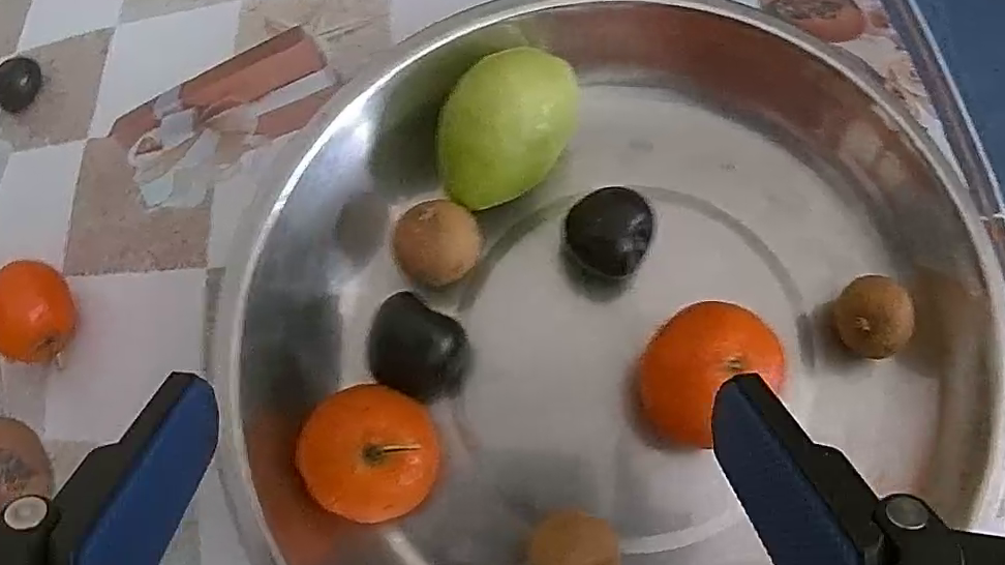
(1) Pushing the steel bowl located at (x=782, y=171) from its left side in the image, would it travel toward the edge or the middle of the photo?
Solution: the edge
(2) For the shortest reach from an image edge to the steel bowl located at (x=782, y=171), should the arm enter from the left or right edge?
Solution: right
